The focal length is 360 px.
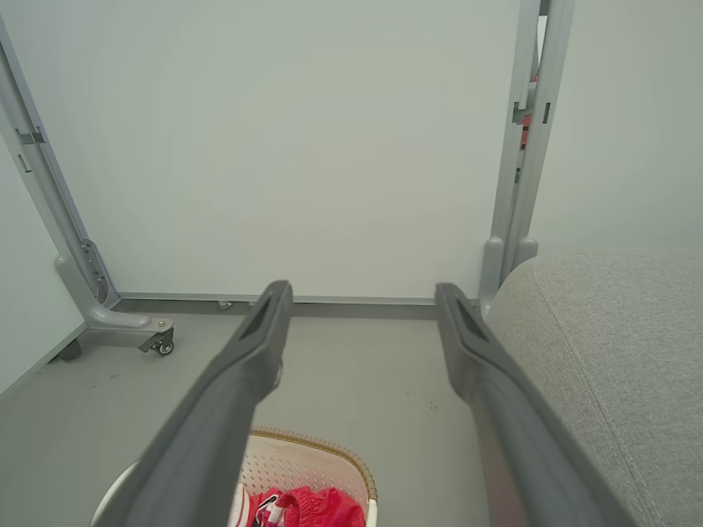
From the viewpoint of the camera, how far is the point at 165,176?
0.774m

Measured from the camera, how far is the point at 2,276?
645 mm

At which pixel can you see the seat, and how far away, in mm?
[673,365], 281 mm

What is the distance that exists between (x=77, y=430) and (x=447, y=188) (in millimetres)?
869

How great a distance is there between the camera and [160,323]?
2.713ft

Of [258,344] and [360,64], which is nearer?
[258,344]

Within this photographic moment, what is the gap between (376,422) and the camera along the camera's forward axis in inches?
25.57

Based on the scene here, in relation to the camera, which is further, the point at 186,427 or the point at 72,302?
the point at 72,302

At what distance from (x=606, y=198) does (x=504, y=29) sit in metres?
0.371

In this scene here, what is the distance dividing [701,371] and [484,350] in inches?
12.27

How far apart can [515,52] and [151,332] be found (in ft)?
3.069

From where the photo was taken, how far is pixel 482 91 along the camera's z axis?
629 millimetres

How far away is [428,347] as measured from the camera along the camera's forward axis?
81.2 centimetres

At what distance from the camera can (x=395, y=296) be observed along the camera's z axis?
855mm

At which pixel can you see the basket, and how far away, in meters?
(310, 457), 0.467 meters

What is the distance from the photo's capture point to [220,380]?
0.076 m

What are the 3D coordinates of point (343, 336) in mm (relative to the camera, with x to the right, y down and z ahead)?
(-19, 177, 863)

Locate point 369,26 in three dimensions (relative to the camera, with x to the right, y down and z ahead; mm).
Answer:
(30, -402, 602)

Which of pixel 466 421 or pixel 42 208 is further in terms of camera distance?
pixel 42 208
